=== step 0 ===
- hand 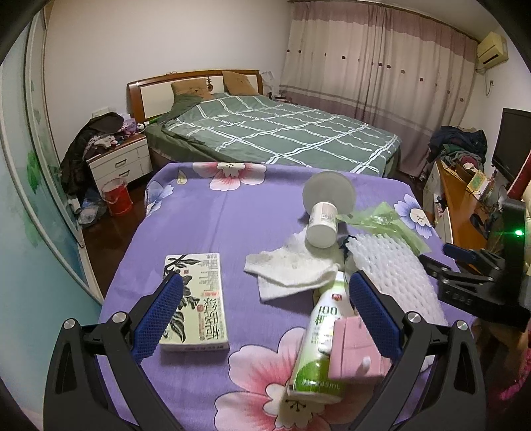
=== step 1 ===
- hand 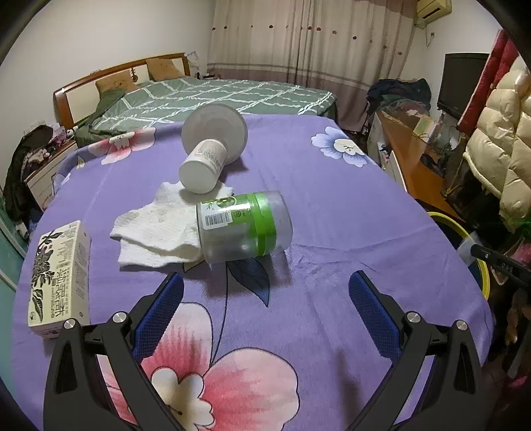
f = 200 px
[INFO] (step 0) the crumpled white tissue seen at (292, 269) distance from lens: 26.8 centimeters
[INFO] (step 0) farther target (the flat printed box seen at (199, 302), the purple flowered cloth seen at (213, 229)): the purple flowered cloth
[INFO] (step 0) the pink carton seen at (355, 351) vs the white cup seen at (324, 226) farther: the white cup
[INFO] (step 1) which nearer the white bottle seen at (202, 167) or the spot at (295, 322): the spot at (295, 322)
